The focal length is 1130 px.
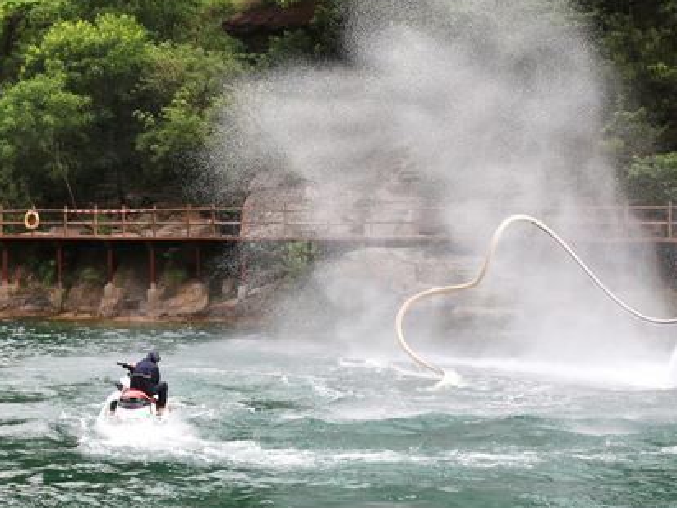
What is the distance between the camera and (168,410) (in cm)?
2168

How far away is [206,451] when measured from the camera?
1932 centimetres

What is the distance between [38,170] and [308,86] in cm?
1369

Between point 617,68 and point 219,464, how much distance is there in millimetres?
27193

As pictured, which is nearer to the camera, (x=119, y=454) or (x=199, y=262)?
(x=119, y=454)

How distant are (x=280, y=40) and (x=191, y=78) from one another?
4.31m

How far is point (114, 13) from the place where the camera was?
186ft

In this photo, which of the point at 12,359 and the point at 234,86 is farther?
the point at 234,86

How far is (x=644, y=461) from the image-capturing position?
18.0 metres

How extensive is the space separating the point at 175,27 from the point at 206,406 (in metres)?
38.7

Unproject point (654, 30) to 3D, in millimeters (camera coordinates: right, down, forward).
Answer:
(11788, -8333, 41377)

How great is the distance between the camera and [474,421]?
21.2 metres

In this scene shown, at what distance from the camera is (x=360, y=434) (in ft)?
66.6

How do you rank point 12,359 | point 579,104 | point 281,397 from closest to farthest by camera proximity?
point 281,397
point 12,359
point 579,104

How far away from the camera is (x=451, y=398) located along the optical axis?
23.8 meters

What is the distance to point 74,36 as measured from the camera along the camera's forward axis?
51.3m

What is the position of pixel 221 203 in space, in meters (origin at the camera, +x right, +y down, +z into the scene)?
(-5.01, -2.18, 48.41)

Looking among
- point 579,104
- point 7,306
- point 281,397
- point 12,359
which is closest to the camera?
point 281,397

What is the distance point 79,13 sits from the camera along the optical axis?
193 feet

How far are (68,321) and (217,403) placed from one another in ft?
70.7

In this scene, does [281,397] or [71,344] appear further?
[71,344]

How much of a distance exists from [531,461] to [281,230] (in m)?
26.4

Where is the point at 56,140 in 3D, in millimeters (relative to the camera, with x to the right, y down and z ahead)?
(-12629, -5092, 51126)
